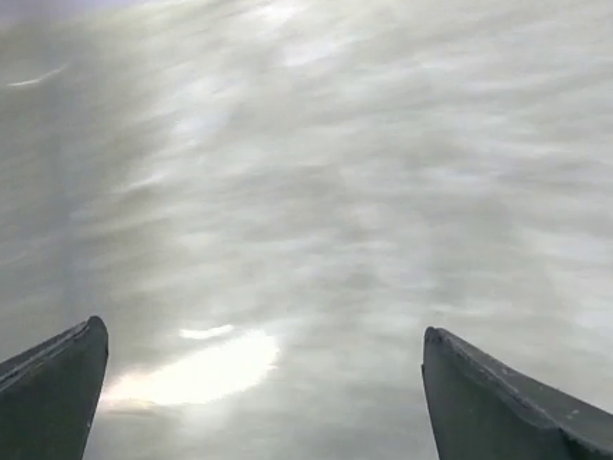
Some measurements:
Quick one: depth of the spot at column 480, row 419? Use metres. 0.104 m.
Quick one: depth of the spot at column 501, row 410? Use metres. 0.094 m.
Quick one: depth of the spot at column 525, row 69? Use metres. 0.435 m.
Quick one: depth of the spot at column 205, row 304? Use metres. 0.377 m.
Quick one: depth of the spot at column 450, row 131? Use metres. 0.419 m.
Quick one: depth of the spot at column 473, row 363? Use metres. 0.113 m.
